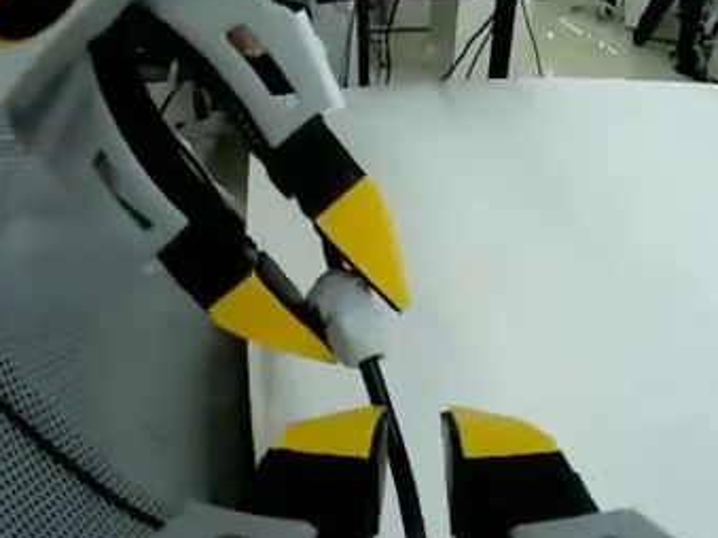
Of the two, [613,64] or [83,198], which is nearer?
[83,198]

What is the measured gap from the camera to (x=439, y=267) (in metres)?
0.317

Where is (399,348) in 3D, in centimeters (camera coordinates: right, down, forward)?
(2.4, 4.9, 27.3)

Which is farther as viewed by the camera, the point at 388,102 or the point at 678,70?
the point at 678,70

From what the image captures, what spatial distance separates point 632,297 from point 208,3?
318 mm

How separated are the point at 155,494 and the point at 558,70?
3093mm

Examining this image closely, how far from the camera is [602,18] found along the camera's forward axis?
3.594 m

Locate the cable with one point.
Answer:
(405, 496)

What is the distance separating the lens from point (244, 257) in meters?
0.129

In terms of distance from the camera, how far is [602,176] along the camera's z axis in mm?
387

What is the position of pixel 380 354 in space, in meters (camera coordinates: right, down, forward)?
(0.006, 0.027, 0.137)

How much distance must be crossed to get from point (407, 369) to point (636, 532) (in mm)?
214

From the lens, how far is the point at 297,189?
4.84 inches

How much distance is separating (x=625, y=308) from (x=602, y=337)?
3.7cm

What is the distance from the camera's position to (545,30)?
319.4 cm

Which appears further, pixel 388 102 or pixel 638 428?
pixel 388 102

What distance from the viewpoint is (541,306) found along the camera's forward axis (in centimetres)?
28.8

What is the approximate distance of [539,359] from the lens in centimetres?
26.0

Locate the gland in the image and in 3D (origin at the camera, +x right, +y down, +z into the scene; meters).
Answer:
(348,316), at (-0.003, 0.015, 0.138)
